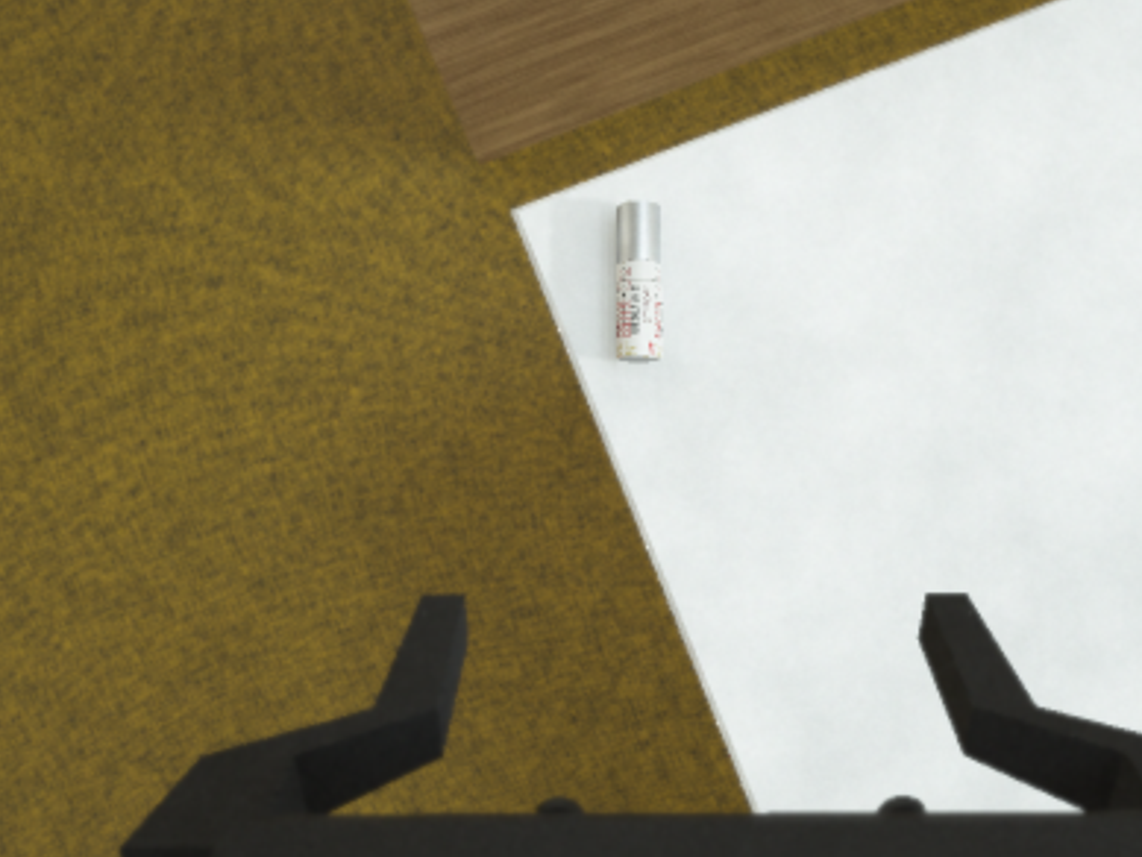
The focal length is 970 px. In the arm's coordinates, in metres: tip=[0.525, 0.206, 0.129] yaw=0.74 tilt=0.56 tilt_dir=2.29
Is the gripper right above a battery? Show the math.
Battery: pixel (638, 280)
Spot straight below the gripper: (653, 547)
Error right in the picture ≈ -0.006 m
Error up in the picture ≈ 0.084 m
Picture right, in the arm's axes = (cos(yaw), sin(yaw)) = (cos(0.74), sin(0.74)) = (0.738, 0.674)
Picture up, in the arm's axes = (-sin(yaw), cos(yaw)) = (-0.674, 0.738)
Move = error right × picture right + error up × picture up = -0.006 × (0.738, 0.674) + 0.084 × (-0.674, 0.738) = (-0.061, 0.058) m
Target = tip + move = (0.525, 0.206) + (-0.061, 0.058) = (0.464, 0.264) m
Length of the move = √((-0.061)² + 0.058²) = 0.084 m
Lined up (within 0.02 m)? 0.084 ≥ 0.02, so no
